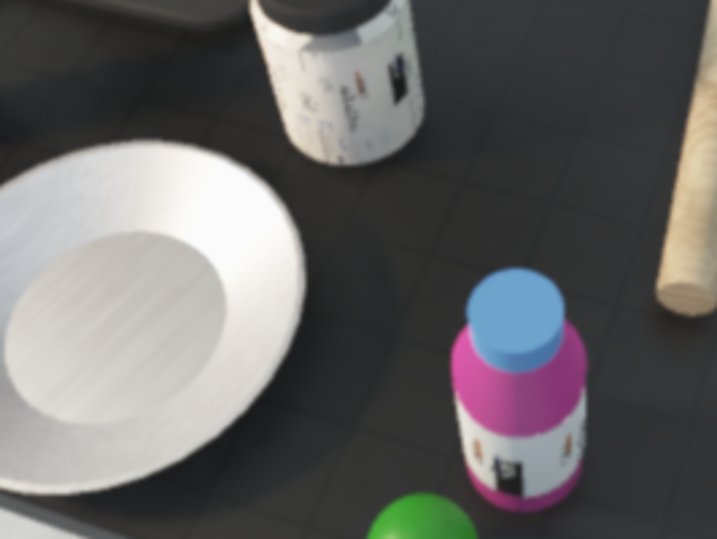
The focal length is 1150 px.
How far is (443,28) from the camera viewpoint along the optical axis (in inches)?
22.86

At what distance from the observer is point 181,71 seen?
1.930ft

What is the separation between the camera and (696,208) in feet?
1.543

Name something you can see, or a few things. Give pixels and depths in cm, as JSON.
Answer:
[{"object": "jar", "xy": [338, 39], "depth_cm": 46.9}, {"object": "bottle", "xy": [521, 392], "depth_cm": 36.8}]

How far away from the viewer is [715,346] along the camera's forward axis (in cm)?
46.3

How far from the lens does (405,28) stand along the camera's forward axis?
0.488 m

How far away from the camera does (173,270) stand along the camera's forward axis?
518 mm

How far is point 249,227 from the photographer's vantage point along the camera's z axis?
0.512 meters

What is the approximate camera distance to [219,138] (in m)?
0.561
